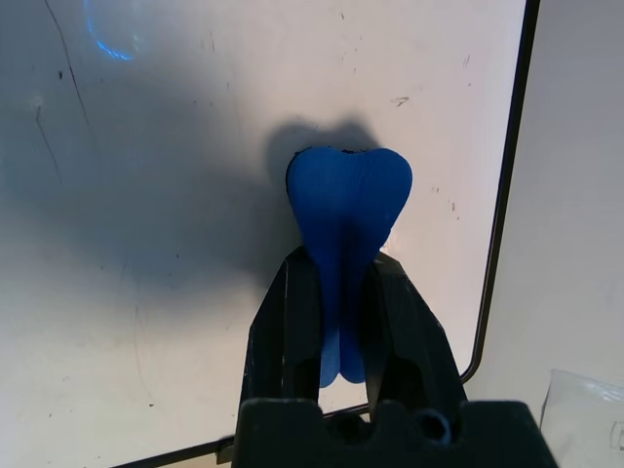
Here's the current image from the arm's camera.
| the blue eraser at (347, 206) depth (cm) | 10.9 |
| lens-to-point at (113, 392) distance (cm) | 13.6 |
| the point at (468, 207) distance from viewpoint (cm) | 15.6 |
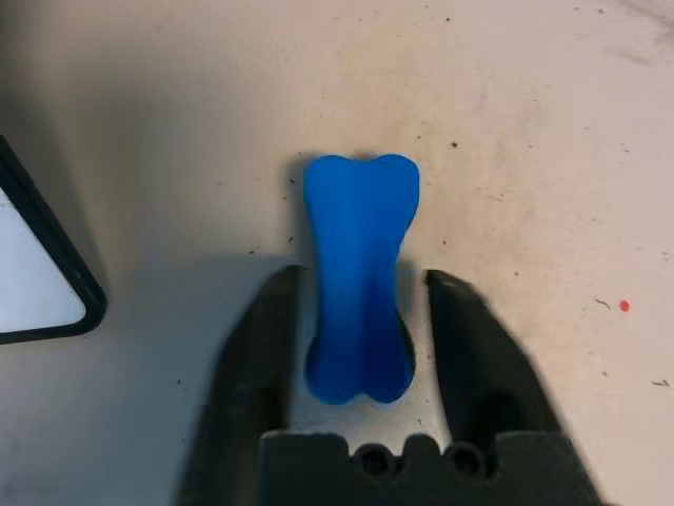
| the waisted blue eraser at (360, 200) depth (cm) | 11.4 |
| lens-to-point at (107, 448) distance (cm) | 13.4 |
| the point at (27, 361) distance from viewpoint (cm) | 13.9 |
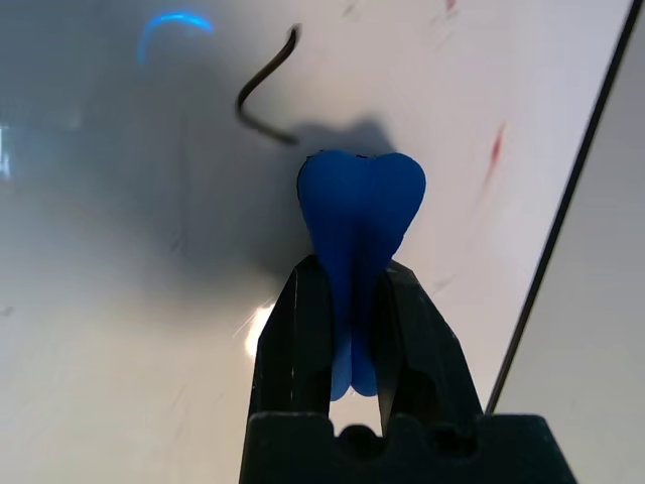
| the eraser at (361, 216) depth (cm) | 10.9 |
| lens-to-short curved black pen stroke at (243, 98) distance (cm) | 11.0 |
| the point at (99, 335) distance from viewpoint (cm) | 12.0 |
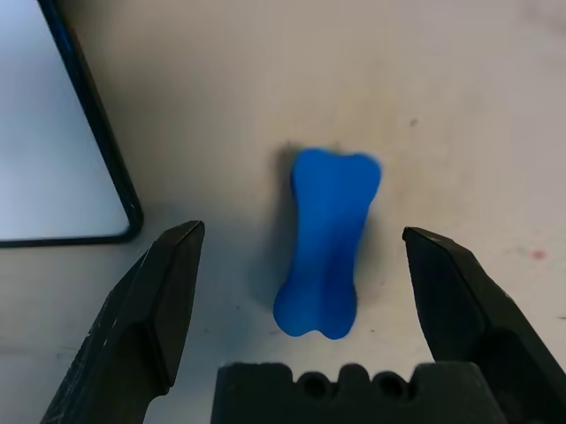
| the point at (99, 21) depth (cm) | 13.8 |
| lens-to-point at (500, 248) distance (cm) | 13.2 |
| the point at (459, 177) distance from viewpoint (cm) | 13.6 |
